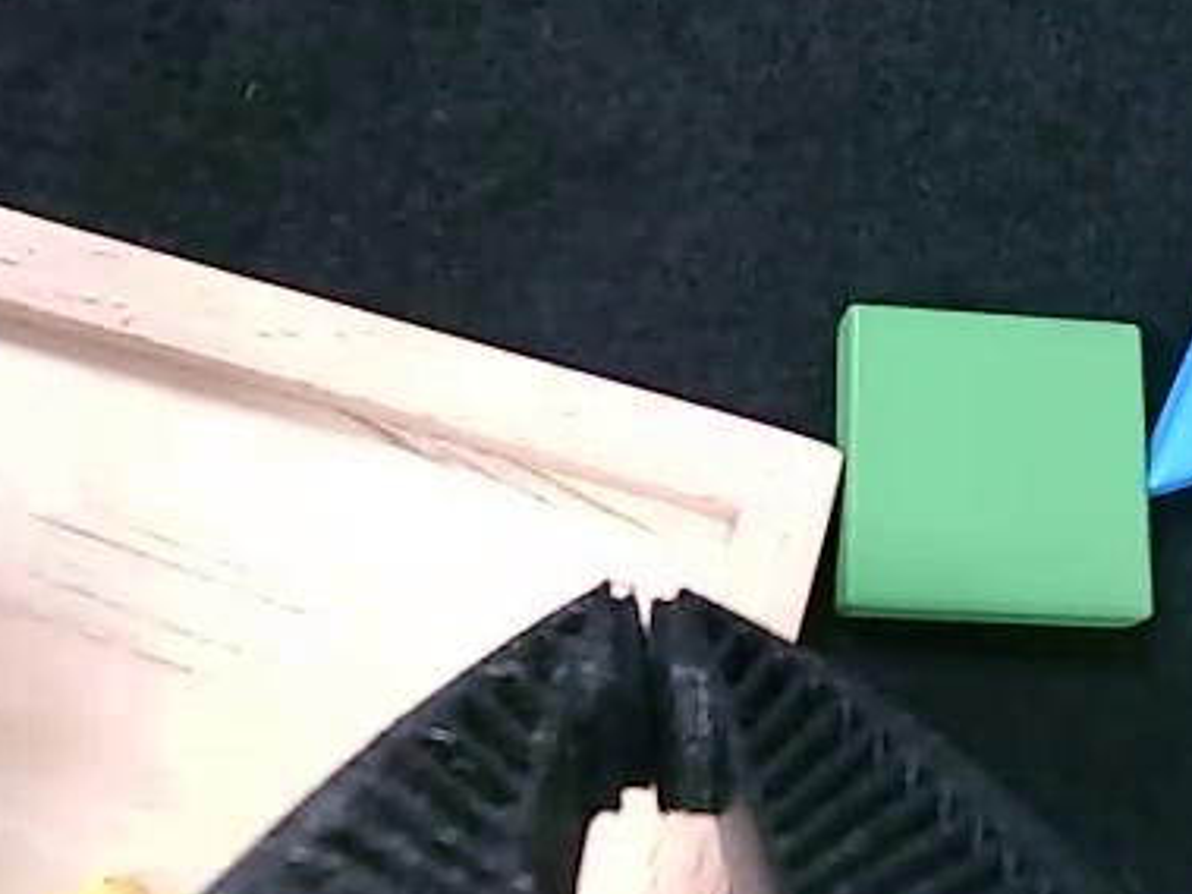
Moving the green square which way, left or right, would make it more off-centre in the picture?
right

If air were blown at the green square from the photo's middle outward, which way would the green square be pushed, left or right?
right

